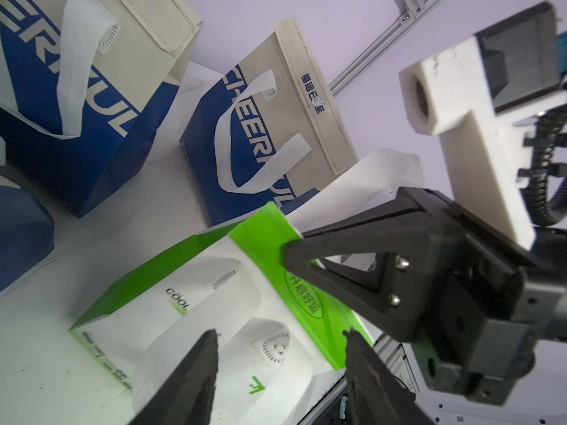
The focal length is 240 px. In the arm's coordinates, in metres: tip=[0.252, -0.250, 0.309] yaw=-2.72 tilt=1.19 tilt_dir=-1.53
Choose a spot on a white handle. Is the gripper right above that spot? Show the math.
White handle: pixel (295, 149)
Where the gripper would land: (113, 365)
Error right in the image ≈ 0.075 m
Error up in the image ≈ 0.201 m
Image right, in the arm's axes = (cos(yaw), sin(yaw)) = (cos(-2.72), sin(-2.72)) = (-0.912, -0.409)
Image up, in the arm's axes = (-sin(yaw), cos(yaw)) = (0.409, -0.912)
Move = error right · image right + error up · image up = 0.075 · (-0.912, -0.409) + 0.201 · (0.409, -0.912) = (0.014, -0.214) m
Target = tip + move = (0.252, -0.250) + (0.014, -0.214) = (0.266, -0.464) m
Length of the move = √(0.014² + (-0.214)²) = 0.214 m
Lined up (within 0.02 m)? 0.214 ≥ 0.02, so no
